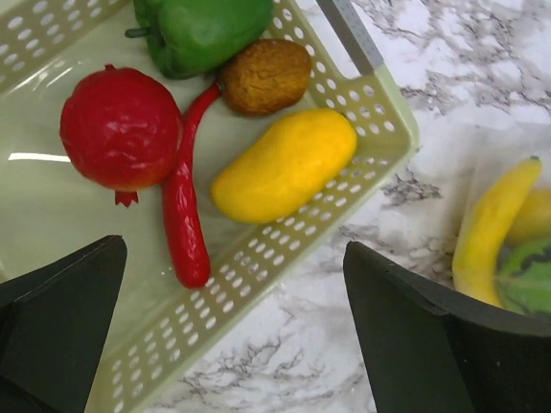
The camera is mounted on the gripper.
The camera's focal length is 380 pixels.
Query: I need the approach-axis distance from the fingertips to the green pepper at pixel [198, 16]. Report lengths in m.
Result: 0.137 m ahead.
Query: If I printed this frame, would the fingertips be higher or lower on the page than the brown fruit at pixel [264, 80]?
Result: The fingertips are lower in the frame.
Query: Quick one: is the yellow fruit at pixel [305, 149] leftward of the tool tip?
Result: Nope.
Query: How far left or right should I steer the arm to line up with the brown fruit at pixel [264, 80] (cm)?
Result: 1.9 cm to the right, approximately.
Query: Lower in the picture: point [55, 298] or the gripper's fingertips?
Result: In the picture, point [55, 298] appears lower than the gripper's fingertips.
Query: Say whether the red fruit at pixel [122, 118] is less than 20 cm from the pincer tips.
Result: Yep.
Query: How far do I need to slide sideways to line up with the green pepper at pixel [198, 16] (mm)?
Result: Roughly 21 mm to the left for the green pepper at pixel [198, 16].
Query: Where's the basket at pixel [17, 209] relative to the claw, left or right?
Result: It's left for the basket at pixel [17, 209].
